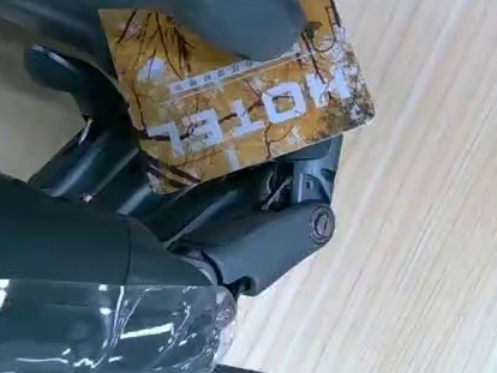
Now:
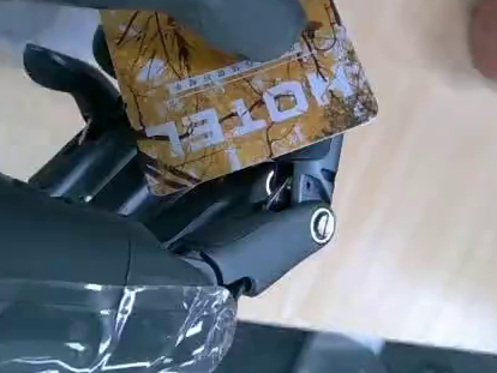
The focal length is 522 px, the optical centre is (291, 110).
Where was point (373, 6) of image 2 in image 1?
out of view
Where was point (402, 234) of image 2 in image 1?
out of view
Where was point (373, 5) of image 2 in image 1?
out of view
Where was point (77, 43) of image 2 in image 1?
hidden
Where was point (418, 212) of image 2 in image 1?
out of view
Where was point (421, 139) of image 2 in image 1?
out of view
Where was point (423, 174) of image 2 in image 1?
out of view
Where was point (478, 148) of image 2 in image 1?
out of view
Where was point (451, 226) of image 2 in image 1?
out of view
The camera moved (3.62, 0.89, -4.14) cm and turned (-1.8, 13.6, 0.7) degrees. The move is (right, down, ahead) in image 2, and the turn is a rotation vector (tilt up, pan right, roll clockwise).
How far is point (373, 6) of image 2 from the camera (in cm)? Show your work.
Match in image 1: out of view, so can't triangulate
Depth by eye ≈ 29.7 cm
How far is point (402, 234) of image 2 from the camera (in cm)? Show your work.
Match in image 1: out of view, so can't triangulate
Depth by eye ≈ 36.3 cm
